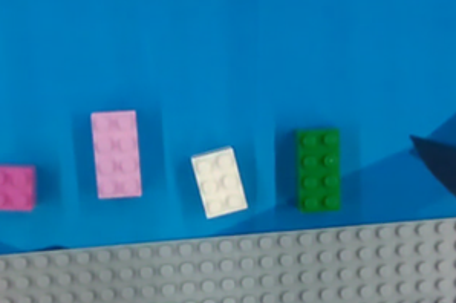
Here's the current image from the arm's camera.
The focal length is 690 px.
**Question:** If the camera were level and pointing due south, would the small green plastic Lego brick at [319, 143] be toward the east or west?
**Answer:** west

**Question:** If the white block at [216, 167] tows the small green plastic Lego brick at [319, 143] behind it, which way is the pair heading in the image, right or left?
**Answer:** left

